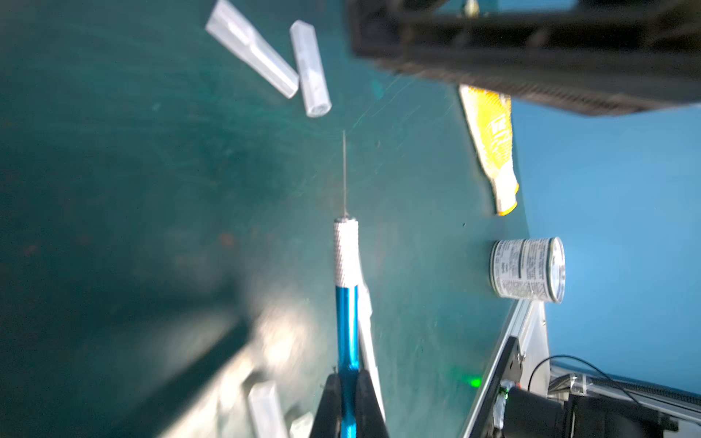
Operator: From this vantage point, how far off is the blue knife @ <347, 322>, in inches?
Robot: 3.3 in
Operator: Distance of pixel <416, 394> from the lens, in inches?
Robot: 7.9 in
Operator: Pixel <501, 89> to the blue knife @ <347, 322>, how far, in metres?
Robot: 0.080 m
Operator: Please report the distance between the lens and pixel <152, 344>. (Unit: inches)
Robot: 3.4 in
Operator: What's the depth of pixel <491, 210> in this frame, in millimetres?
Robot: 314 mm
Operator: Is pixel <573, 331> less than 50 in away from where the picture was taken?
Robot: Yes
